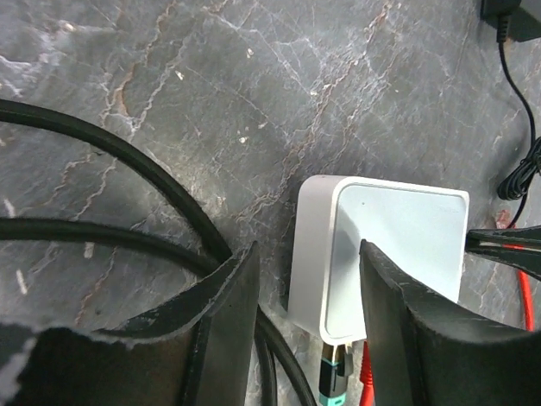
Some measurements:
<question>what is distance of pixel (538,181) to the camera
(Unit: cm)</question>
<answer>27.9cm</answer>
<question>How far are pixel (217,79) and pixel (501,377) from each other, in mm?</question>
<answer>135mm</answer>
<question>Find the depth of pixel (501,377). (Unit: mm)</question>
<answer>39mm</answer>
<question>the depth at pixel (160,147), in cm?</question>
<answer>13.9cm</answer>
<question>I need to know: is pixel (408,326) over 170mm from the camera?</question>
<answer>no</answer>
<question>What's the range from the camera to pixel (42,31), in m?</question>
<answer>0.120m</answer>
